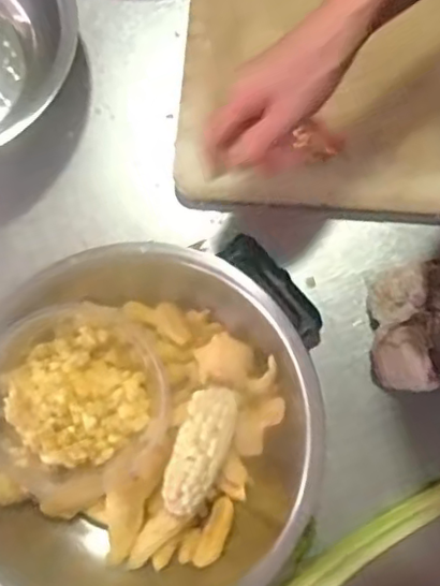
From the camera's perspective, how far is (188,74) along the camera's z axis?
585mm

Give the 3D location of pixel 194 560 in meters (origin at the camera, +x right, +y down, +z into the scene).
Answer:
(-0.018, 0.202, 0.540)

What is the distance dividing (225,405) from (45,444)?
137 mm

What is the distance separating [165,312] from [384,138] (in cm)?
25.7

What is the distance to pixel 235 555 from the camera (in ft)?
1.824

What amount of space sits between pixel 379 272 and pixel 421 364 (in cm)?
9.6

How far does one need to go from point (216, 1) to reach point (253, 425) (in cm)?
39.7

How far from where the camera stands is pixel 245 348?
1.825 ft

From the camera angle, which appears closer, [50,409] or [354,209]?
[50,409]

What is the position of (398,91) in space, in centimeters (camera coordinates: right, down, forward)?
(16.8, -19.0, 57.8)

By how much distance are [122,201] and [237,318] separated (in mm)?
157

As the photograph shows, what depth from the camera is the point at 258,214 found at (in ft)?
1.965

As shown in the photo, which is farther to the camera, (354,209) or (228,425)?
(354,209)

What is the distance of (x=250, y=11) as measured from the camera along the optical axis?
60.8 centimetres

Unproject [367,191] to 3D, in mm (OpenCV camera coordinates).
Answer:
(138, -96, 591)

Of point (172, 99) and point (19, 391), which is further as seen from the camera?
point (172, 99)

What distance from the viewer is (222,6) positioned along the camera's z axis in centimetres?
60.5

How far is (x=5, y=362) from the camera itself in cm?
53.2

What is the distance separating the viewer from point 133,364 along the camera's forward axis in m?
0.547

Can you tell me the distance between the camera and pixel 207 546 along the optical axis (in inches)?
21.35

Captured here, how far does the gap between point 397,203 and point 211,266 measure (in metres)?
0.188
